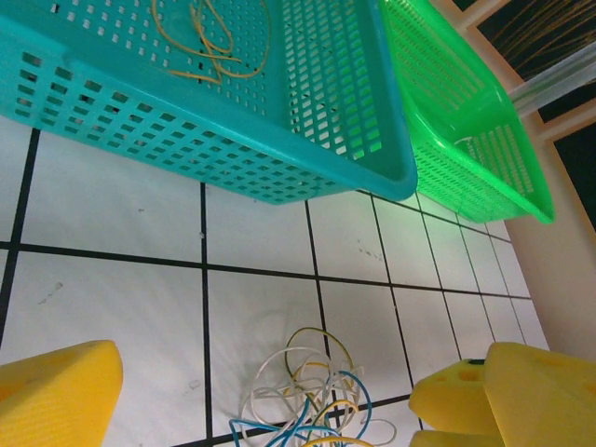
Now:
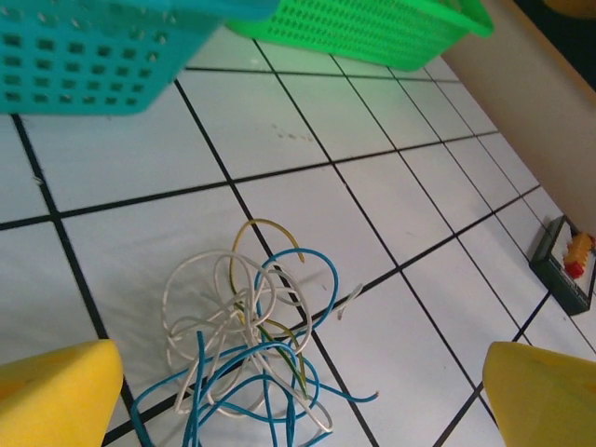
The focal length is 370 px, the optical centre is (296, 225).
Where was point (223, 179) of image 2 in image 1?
[313, 273]
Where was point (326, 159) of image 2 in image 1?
[387, 281]
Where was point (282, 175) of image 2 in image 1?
[353, 284]
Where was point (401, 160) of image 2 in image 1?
[443, 299]
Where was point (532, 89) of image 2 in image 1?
[571, 273]
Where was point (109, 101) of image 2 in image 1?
[265, 196]
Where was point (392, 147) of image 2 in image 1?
[439, 286]
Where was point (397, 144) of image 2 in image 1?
[443, 284]
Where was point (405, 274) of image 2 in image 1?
hidden
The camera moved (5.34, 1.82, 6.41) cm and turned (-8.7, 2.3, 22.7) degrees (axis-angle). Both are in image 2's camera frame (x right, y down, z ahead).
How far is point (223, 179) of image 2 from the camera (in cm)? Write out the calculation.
Same point in image 1: (313, 273)
Lens distortion: small
Corrected for the turn = (313, 273) rotated by (8.7, -2.3, -22.7) degrees = (305, 211)
Shift in x = 305 − 223 = 82 px
Pixels from centre = 305 − 296 = 9 px
Depth = (focal length × move right − pixels from centre × move ahead) ÷ shift = (370 × 5.34 − 9 × 6.41) ÷ 82 = (1975.8 − 57.69) ÷ 82 = 1918.11 ÷ 82 = 23.4 cm
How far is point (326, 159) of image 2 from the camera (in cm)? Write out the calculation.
Same point in image 1: (387, 281)
Lens distortion: small
Corrected for the turn = (387, 281) rotated by (8.7, -2.3, -22.7) degrees = (375, 190)
Shift in x = 375 − 326 = 49 px
Pixels from centre = 375 − 296 = 79 px
Depth = (focal length × move right − pixels from centre × move ahead) ÷ shift = (370 × 5.34 − 79 × 6.41) ÷ 49 = (1975.8 − 506.39) ÷ 49 = 1469.41 ÷ 49 = 30.0 cm
